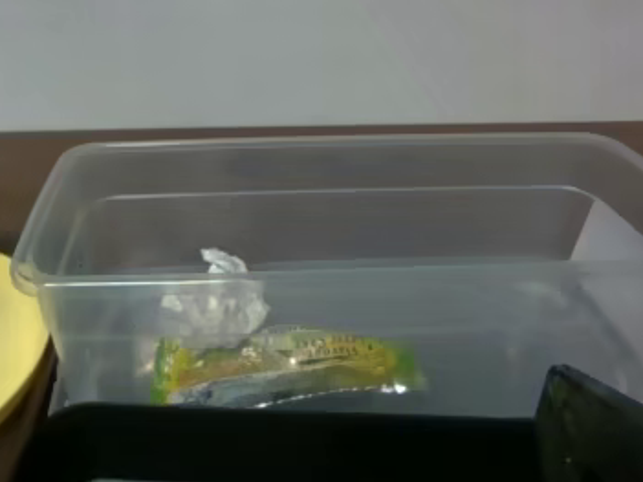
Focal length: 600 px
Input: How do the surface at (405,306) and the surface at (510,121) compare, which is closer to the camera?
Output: the surface at (405,306)
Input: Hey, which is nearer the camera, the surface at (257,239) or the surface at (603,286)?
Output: the surface at (603,286)
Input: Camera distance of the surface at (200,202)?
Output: 13.6 inches
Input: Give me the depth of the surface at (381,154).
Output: 13.9 inches
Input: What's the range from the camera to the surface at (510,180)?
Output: 14.8 inches
